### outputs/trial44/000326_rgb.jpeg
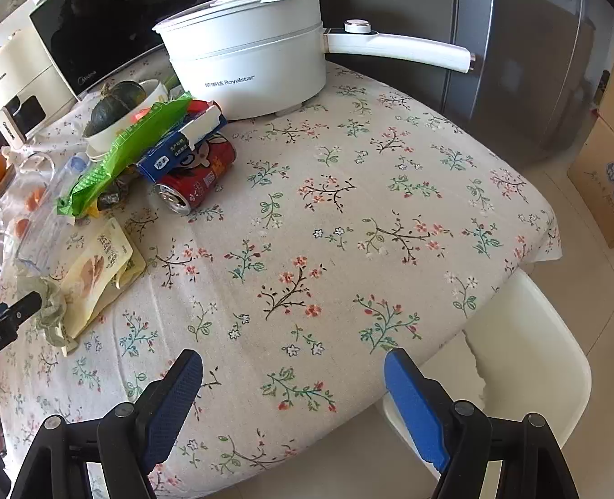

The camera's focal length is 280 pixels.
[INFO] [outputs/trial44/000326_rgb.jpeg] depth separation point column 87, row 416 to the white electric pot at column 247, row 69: 4.3 inches
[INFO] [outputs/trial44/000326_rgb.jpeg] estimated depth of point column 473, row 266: 8.3 inches
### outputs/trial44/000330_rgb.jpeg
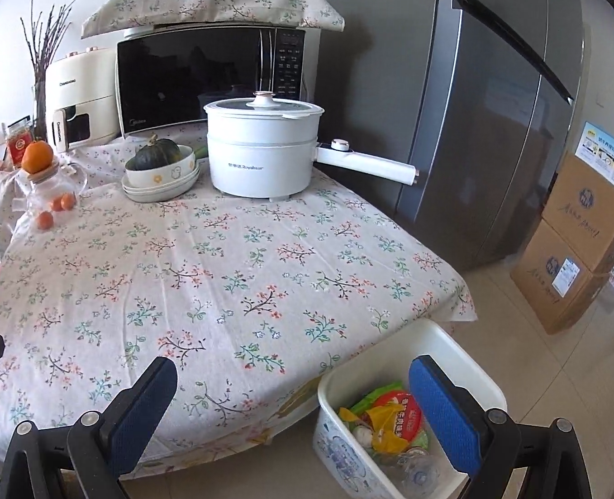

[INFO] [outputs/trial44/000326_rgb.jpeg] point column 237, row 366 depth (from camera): 7.6 inches
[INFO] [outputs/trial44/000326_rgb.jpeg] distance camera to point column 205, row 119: 8.8 inches
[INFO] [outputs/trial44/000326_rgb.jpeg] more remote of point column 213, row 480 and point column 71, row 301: point column 71, row 301
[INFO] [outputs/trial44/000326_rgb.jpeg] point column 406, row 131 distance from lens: 12.5 inches
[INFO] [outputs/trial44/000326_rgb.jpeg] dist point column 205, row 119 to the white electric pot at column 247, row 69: 4.5 inches
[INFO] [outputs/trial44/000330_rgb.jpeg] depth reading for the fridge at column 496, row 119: 20.4 inches
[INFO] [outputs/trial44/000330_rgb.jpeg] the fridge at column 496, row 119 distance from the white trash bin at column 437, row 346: 22.2 inches
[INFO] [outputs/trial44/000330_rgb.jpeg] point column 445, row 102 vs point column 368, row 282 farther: point column 445, row 102
